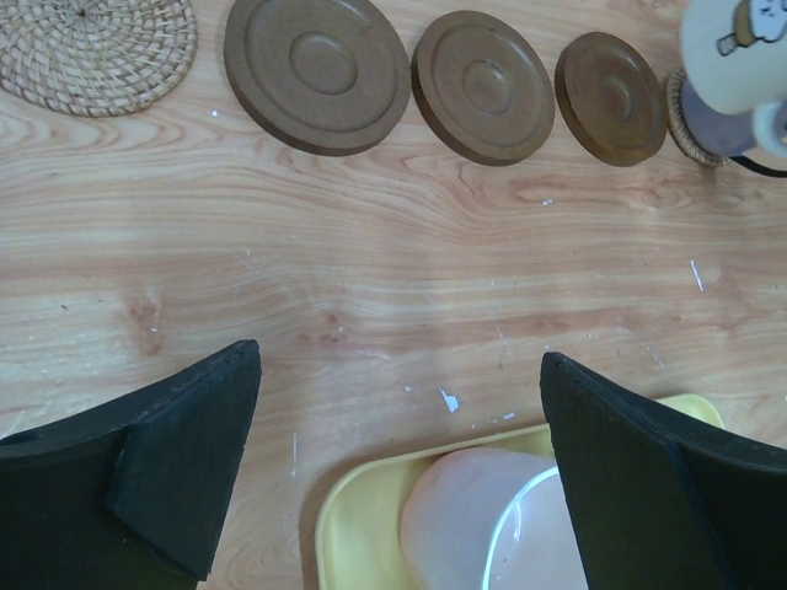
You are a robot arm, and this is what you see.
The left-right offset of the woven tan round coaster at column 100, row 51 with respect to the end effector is 15.1 cm left.
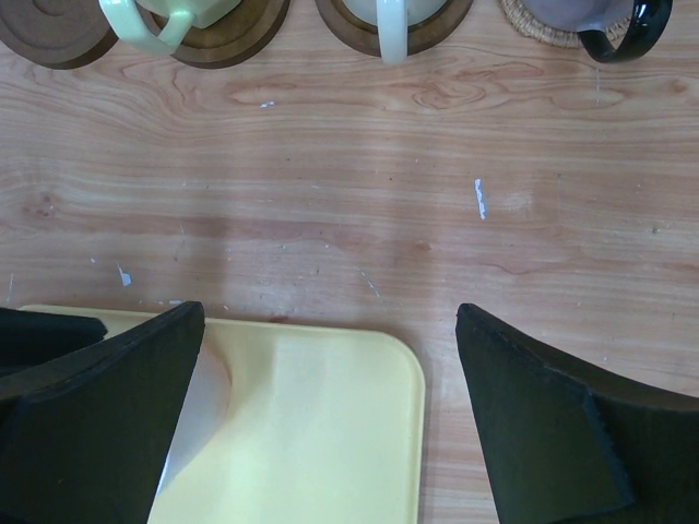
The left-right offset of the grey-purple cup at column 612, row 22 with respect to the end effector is 15.7 cm right.
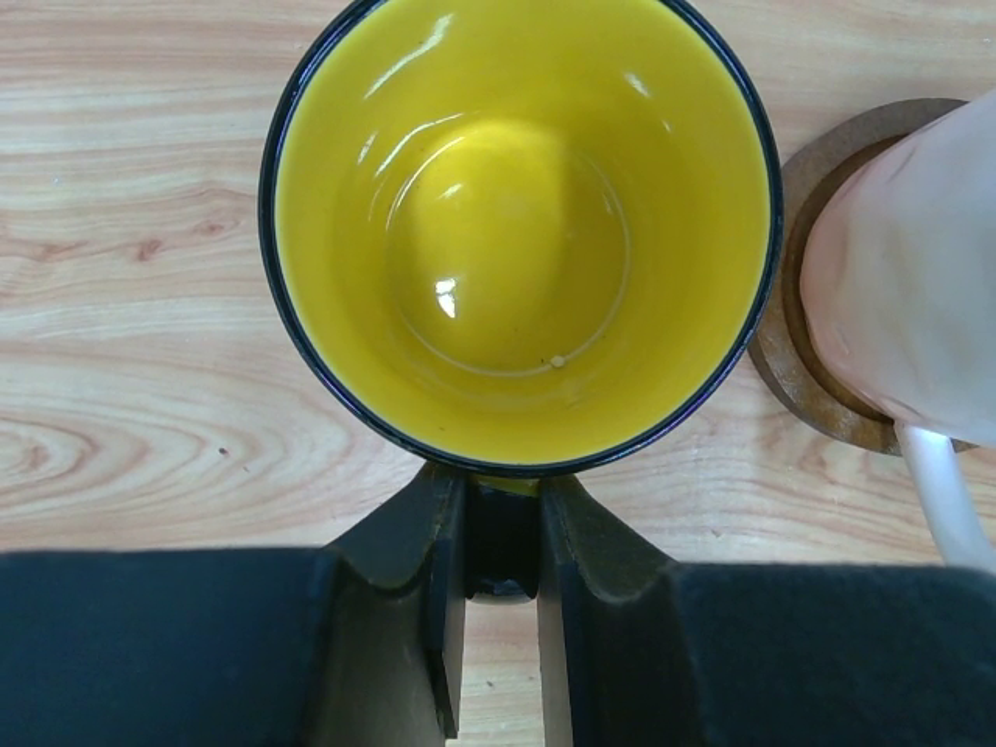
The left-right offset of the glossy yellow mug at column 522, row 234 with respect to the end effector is 0.3 cm right.
